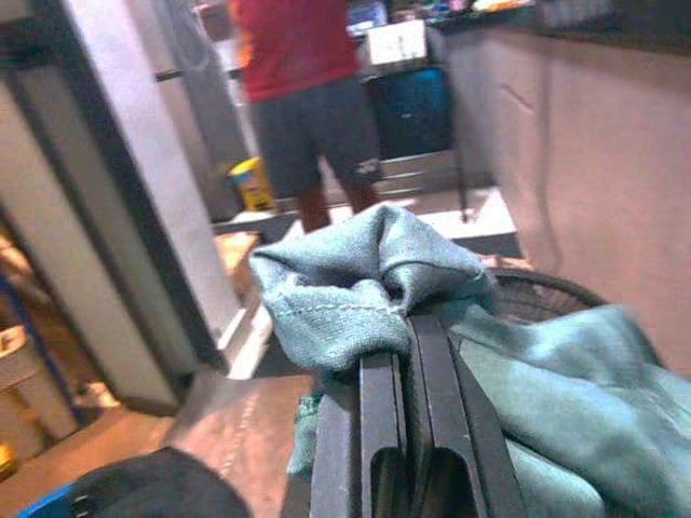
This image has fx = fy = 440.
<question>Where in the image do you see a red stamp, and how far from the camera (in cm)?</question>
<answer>This photo doesn't show any red stamp.</answer>
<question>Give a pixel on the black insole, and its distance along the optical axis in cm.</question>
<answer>I can't answer that: there isn't a black insole in the photo.</answer>
<question>How much distance separates the camera from the teal cloth at <356, 287>?</question>
<answer>Depth: 10.3 cm.</answer>
